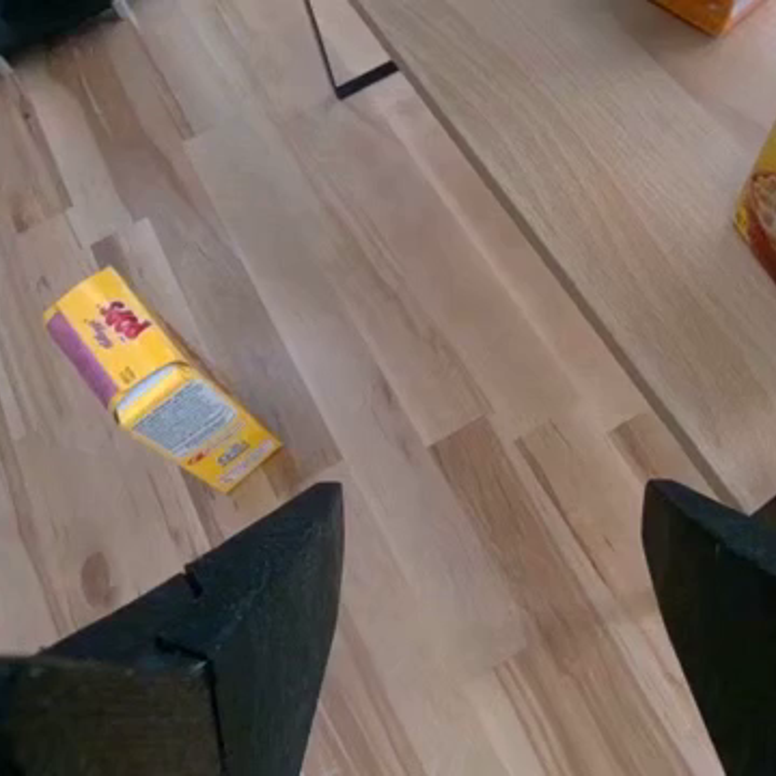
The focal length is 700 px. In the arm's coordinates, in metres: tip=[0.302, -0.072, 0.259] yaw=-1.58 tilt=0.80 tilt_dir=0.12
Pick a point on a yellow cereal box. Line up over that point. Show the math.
Yellow cereal box: at (171, 406)
Going straight down, the gripper lands at: (529, 648)
Gap right in the image ~ -0.148 m
Gap up in the image ~ 0.091 m
Image right, in the arm's axes = (cos(yaw), sin(yaw)) = (cos(-1.58), sin(-1.58)) = (-0.009, -1.000)
Image up, in the arm's axes = (-sin(yaw), cos(yaw)) = (1.000, -0.009)
Move = gap right * image right + gap up * image up = -0.148 * (-0.009, -1.000) + 0.091 * (1.000, -0.009) = (0.092, 0.147) m
New position = tip + move = (0.302, -0.072) + (0.092, 0.147) = (0.394, 0.075) m
Distance to move = sqrt(0.092**2 + 0.147**2) = 0.173 m
Lined up already (within 0.02 m)? 0.173 >= 0.02, so no
